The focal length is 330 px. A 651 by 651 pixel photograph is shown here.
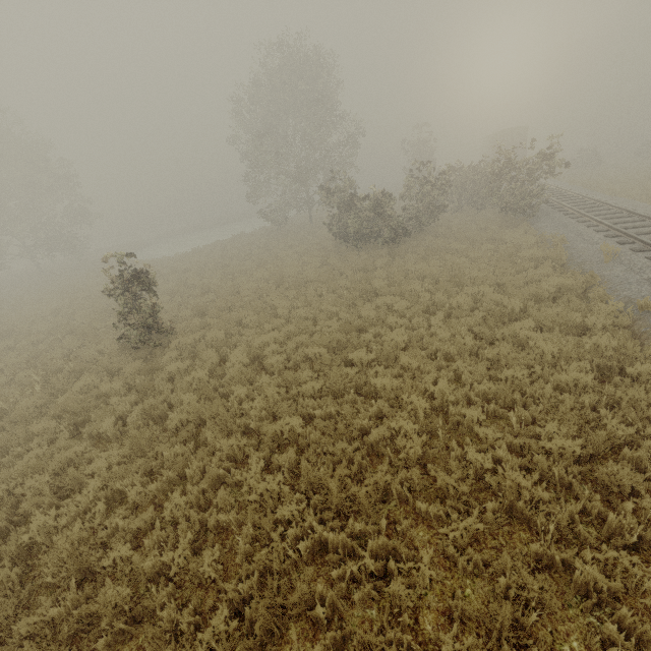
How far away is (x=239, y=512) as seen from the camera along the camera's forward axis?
216 inches

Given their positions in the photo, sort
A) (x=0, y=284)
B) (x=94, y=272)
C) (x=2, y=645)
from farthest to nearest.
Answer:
(x=0, y=284), (x=94, y=272), (x=2, y=645)

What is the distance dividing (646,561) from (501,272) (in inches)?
373

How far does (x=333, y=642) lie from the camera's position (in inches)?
140

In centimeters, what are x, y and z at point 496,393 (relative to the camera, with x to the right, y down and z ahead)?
(347, 137, 659)

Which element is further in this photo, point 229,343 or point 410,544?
point 229,343

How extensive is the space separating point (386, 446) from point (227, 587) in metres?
3.32

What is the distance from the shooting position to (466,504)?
488cm

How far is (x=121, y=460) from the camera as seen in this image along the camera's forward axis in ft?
21.7

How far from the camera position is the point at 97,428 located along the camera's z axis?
7.62 meters

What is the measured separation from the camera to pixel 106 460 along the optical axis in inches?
279

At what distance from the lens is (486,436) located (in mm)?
5586

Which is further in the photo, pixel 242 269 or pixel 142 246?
pixel 142 246

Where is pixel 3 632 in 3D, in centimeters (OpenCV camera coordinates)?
(-405, 385, 409)

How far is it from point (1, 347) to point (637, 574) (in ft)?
69.3

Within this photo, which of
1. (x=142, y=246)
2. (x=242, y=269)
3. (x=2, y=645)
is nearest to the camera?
(x=2, y=645)

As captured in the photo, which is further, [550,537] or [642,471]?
[642,471]

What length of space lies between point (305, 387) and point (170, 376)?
473cm

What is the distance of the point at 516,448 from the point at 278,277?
13831 millimetres

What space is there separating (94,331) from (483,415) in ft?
52.8

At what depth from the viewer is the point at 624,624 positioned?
329 cm

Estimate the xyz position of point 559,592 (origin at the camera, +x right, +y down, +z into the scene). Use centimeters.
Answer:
(272, 309, 377)

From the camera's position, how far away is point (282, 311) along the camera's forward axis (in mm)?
12414
